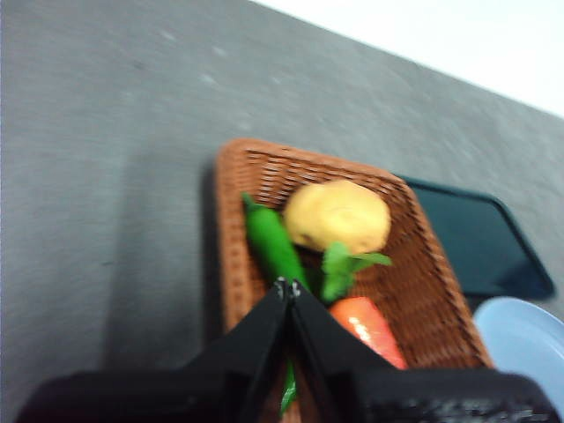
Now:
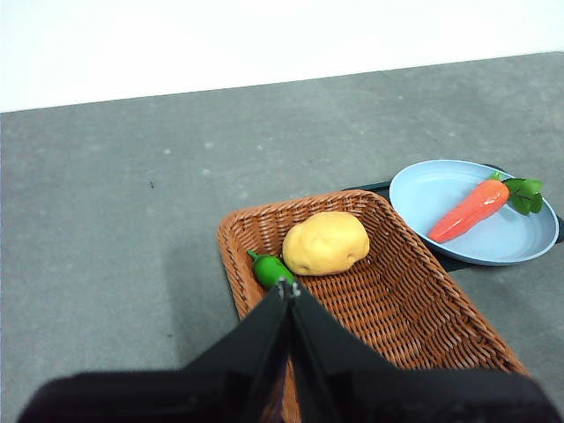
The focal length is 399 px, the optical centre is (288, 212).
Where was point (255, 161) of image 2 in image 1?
[266, 94]
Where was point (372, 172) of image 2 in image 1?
[386, 159]
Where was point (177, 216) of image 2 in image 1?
[159, 116]
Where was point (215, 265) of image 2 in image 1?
[191, 194]
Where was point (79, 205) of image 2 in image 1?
[35, 50]
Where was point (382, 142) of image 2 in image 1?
[401, 133]
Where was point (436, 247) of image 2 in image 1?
hidden
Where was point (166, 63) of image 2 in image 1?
out of view
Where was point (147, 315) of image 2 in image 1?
[86, 224]
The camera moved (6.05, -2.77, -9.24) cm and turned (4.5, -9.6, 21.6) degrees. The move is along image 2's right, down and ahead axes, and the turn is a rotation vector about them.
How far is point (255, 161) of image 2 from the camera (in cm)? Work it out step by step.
Match in image 1: (266, 94)
Lens distortion: small
Without the rotation = (266, 94) rotated by (-4.5, 9.6, -21.6) degrees = (296, 131)
Disparity in x = 296 - 255 = 41 px
Pixels from centre = 296 - 288 = 8 px
Depth = (focal length × move right - pixels from centre × move ahead) / disparity = (399 × 6.05 - 8 × (-9.24)) / 41 = (2413.95 - (-73.92)) / 41 = 2487.87 / 41 = 60.7 cm
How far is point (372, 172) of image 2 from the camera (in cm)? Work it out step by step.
Match in image 1: (386, 159)
Lens distortion: small
Without the rotation = (386, 159) rotated by (-4.5, 9.6, -21.6) degrees = (435, 142)
Disparity in x = 435 - 372 = 63 px
Pixels from centre = 435 - 288 = 147 px
Depth = (focal length × move right - pixels from centre × move ahead) / disparity = (399 × 6.05 - 147 × (-9.24)) / 63 = (2413.95 - (-1358.28)) / 63 = 3772.23 / 63 = 59.9 cm
